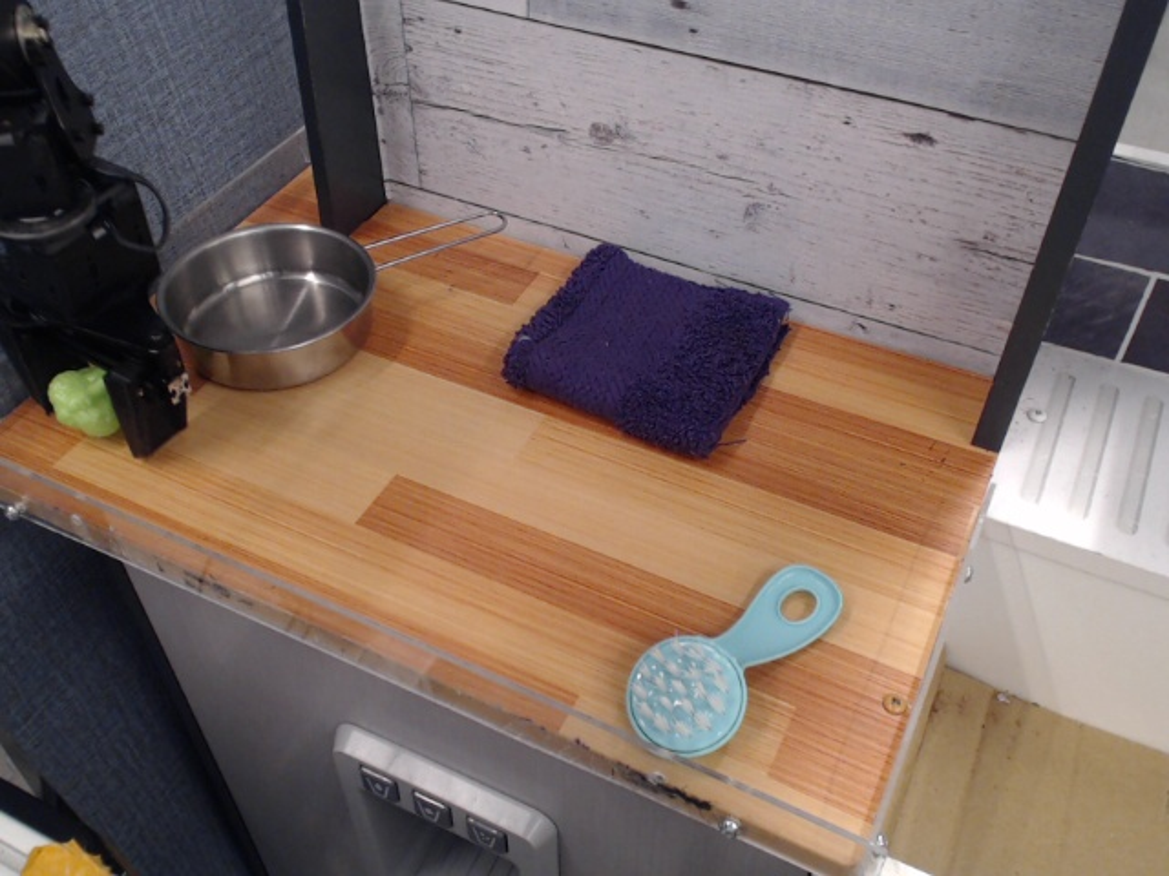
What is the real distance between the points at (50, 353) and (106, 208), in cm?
8.8
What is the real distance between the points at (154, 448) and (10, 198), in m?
0.11
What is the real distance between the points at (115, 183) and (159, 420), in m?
0.10
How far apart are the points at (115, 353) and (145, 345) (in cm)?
3.2
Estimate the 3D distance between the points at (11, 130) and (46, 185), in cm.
2.2
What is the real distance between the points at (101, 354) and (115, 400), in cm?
2.0
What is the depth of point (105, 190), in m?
0.42
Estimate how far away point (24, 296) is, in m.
0.43
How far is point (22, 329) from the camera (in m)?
0.46
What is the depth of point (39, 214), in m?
0.40
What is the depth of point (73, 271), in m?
0.42
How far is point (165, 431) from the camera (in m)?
0.47
